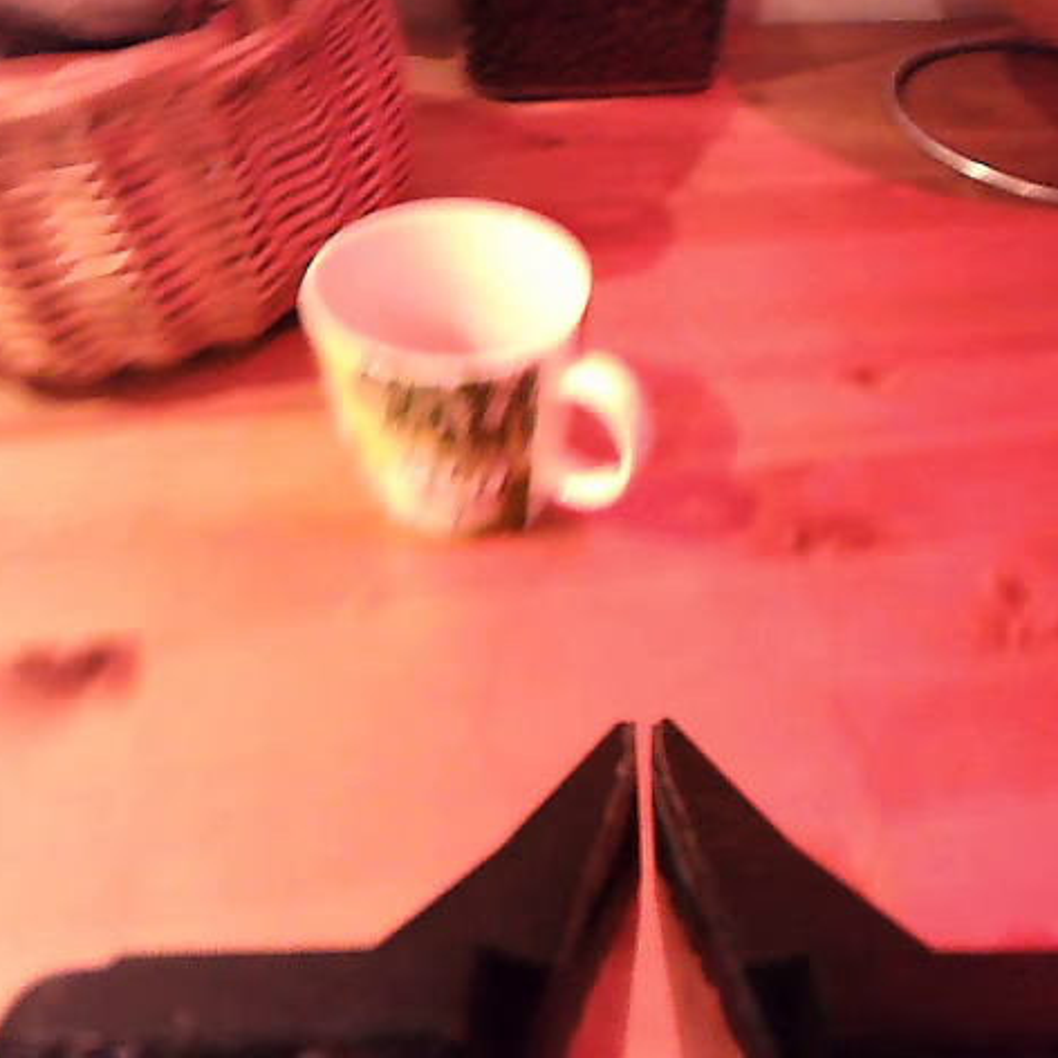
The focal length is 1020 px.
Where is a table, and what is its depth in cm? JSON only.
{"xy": [953, 655], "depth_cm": 31.5}
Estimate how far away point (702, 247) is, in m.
0.456
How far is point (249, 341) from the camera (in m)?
0.394
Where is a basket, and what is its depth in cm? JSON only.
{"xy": [124, 184], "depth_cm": 30.6}
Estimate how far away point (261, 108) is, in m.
0.323
